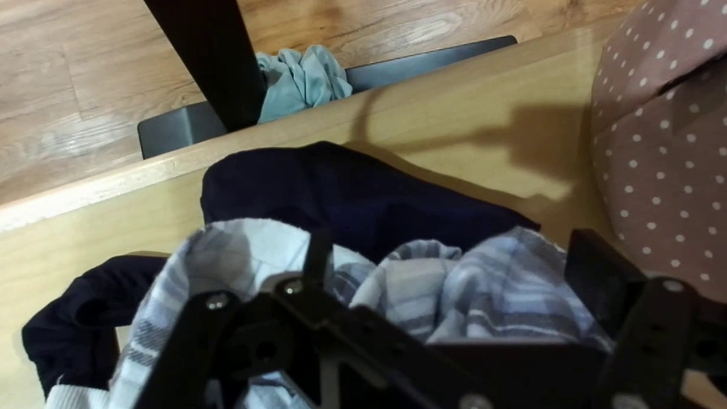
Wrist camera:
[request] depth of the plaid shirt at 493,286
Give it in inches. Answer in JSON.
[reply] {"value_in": 6.7}
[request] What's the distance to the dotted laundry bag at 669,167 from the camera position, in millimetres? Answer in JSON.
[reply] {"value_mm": 243}
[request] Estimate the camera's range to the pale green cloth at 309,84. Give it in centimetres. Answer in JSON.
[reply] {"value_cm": 61.4}
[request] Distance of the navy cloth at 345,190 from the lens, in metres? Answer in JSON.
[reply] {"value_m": 0.239}
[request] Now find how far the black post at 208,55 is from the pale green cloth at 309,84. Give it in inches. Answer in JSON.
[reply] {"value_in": 6.2}
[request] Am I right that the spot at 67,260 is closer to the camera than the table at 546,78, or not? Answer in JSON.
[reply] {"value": true}
